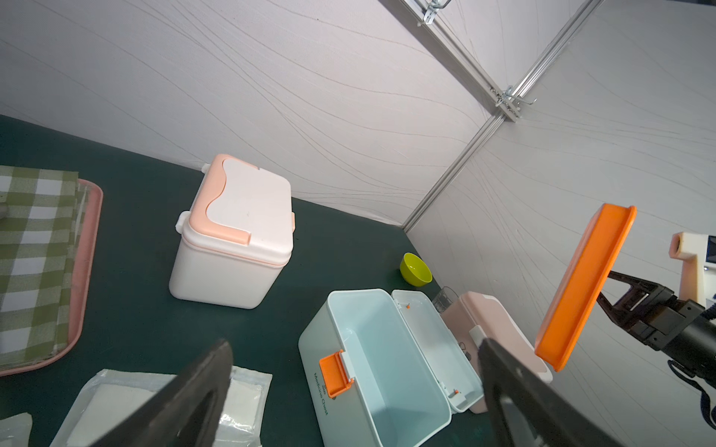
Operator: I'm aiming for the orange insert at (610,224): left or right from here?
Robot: Right
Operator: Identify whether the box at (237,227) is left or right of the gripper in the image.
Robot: Left
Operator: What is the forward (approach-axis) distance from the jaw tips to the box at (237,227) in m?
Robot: 0.249 m
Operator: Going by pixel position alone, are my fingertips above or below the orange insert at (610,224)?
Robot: Below
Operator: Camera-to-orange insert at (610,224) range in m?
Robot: 0.316 m
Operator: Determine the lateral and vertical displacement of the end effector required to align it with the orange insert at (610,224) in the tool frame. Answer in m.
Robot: Right 0.324 m, down 0.063 m
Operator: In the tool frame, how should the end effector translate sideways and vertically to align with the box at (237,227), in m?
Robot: Left 0.166 m, down 0.085 m
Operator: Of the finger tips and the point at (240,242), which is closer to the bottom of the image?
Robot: The finger tips
